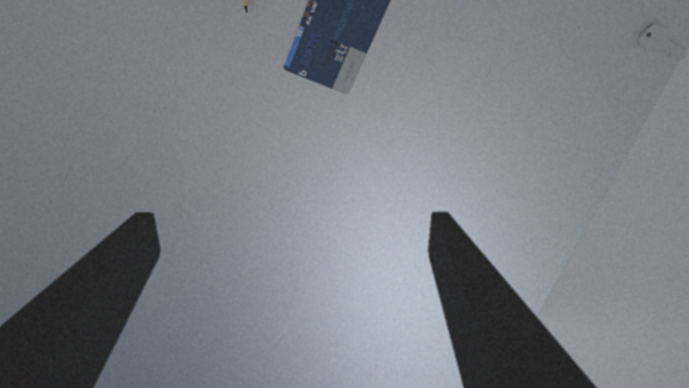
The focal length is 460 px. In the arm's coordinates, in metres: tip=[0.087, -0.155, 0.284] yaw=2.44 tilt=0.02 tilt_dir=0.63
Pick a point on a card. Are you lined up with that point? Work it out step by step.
Card: at (337, 26)
Where the gripper would land: (323, 23)
Offset right in the image: about 0.011 m
Offset up in the image: about -0.002 m
Image right, in the arm's axes = (cos(yaw), sin(yaw)) = (cos(2.44), sin(2.44)) = (-0.764, 0.645)
Image up, in the arm's axes = (-sin(yaw), cos(yaw)) = (-0.645, -0.764)
Move = offset right * image right + offset up * image up = 0.011 * (-0.764, 0.645) + (-0.002) * (-0.645, -0.764) = (-0.007, 0.009) m
Goal = tip + move = (0.087, -0.155) + (-0.007, 0.009) = (0.080, -0.146) m
Distance to move = sqrt((-0.007)^2 + 0.009^2) = 0.011 m
Lined up (within 0.02 m)? 0.011 < 0.02, so yes
